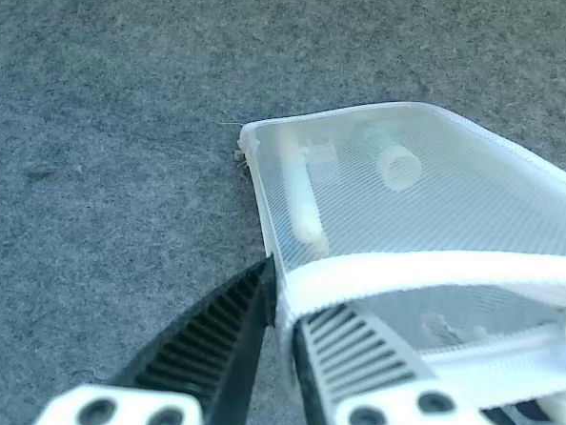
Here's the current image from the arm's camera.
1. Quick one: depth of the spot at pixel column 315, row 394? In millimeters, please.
Depth: 82 millimeters.
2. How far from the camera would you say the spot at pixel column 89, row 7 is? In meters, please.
Maybe 0.302 meters.
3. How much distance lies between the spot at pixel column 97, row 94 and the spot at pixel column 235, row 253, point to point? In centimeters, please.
Approximately 14.3 centimeters.
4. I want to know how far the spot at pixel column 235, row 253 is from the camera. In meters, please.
Close to 0.279 meters.
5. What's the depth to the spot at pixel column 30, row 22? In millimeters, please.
Roughly 299 millimeters from the viewpoint.
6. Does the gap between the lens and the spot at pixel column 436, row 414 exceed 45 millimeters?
Yes
